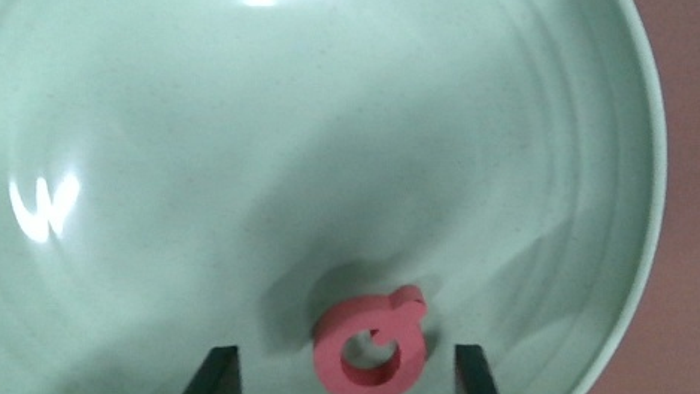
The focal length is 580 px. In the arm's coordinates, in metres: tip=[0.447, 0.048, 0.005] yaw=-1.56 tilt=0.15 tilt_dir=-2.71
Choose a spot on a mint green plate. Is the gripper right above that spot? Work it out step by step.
Mint green plate: pixel (255, 61)
Going straight down, the gripper lands at: (345, 367)
Gap right in the picture ≈ -0.020 m
Gap up in the picture ≈ 0.086 m
Picture right, in the arm's axes = (cos(yaw), sin(yaw)) = (cos(-1.56), sin(-1.56)) = (0.011, -1.000)
Picture up, in the arm's axes = (-sin(yaw), cos(yaw)) = (1.000, 0.011)
Move = gap right * picture right + gap up * picture up = -0.020 * (0.011, -1.000) + 0.086 * (1.000, 0.011) = (0.086, 0.021) m
Target = tip + move = (0.447, 0.048) + (0.086, 0.021) = (0.533, 0.069) m
Distance to move = sqrt(0.086^2 + 0.021^2) = 0.089 m
Lined up (within 0.02 m)? 0.089 >= 0.02, so no
